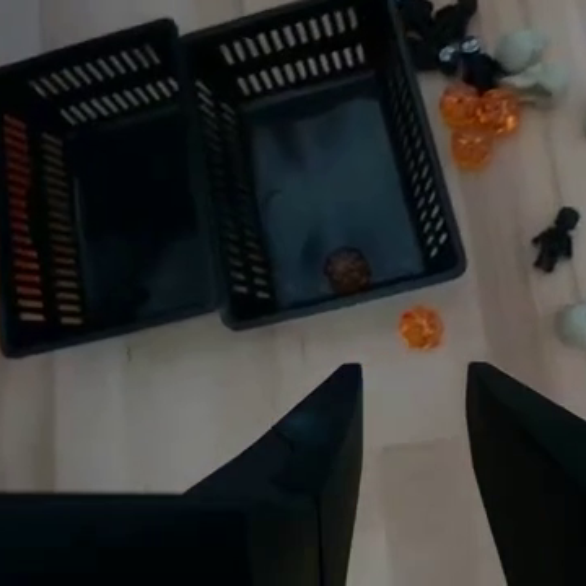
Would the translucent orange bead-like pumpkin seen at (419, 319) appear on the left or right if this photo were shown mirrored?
Left
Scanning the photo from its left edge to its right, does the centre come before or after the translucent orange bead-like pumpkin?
Before
